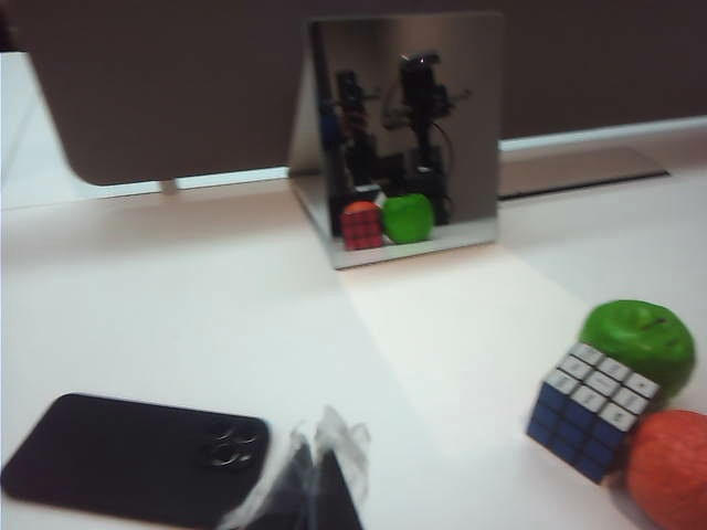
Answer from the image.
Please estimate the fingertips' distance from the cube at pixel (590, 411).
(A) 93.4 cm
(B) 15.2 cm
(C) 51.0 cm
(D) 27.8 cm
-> D
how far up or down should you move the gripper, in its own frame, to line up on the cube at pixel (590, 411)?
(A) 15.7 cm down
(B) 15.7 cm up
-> A
